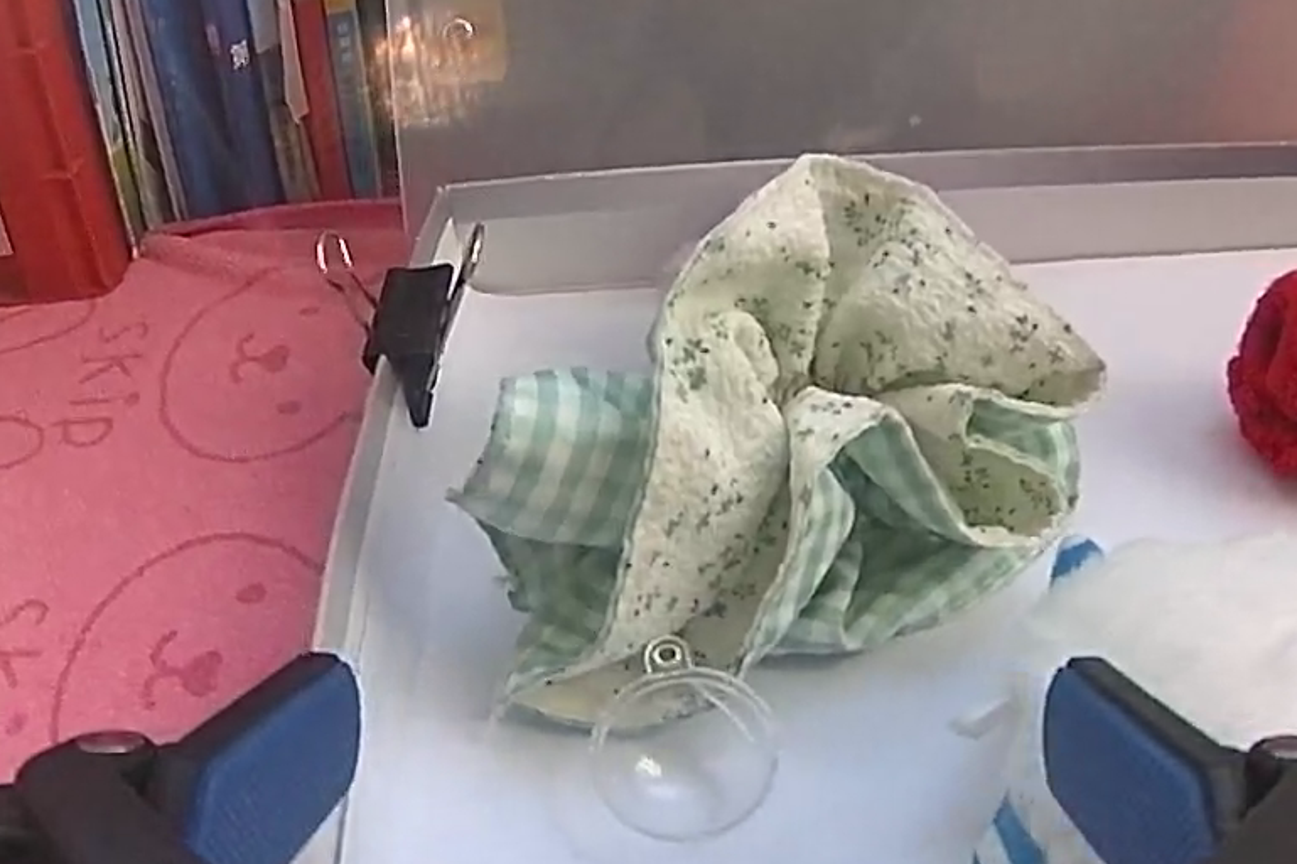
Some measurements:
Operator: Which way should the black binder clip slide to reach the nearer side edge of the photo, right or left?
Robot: Left
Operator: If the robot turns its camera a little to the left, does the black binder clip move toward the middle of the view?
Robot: Yes
